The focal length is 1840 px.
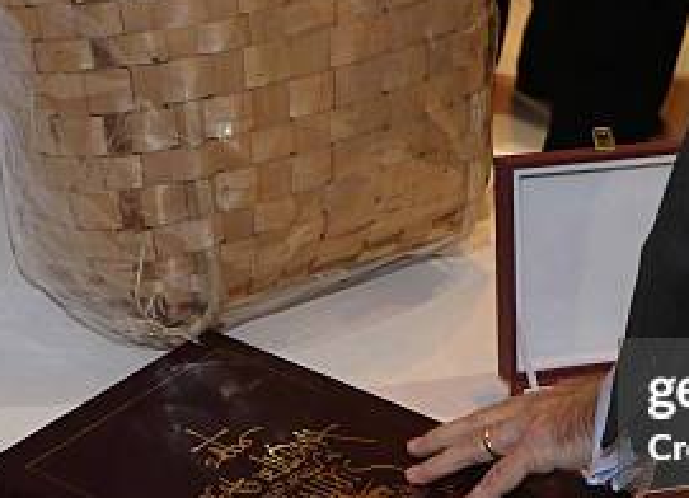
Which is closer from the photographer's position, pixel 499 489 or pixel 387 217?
pixel 499 489

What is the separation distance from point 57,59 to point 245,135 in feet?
0.37

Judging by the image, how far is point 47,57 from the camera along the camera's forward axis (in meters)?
1.03

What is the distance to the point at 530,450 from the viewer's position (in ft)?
3.12

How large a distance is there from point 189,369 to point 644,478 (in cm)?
27

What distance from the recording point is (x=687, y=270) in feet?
2.69

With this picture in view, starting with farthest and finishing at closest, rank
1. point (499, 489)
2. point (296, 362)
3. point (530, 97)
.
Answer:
1. point (530, 97)
2. point (296, 362)
3. point (499, 489)

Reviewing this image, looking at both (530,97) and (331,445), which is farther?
(530,97)

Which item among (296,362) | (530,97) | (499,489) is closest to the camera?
(499,489)

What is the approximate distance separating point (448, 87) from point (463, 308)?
0.46 ft

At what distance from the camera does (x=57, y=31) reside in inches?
40.1

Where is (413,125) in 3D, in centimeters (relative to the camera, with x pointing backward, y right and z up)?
(-113, 4, 8)

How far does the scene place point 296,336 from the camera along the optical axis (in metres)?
1.13

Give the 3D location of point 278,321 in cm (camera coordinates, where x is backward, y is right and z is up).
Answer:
(-115, -4, -4)

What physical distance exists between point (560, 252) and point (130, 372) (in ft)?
0.86

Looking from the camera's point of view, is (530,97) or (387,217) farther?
(530,97)

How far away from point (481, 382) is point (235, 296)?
0.16 m

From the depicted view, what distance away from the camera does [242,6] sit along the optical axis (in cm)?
102

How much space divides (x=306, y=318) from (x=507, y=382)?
0.14 metres

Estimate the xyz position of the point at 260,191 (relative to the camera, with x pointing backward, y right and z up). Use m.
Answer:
(-1.08, -0.05, 0.03)

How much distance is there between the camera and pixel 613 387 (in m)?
0.90

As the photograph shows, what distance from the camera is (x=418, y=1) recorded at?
1.09 metres

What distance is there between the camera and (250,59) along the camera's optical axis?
104 centimetres
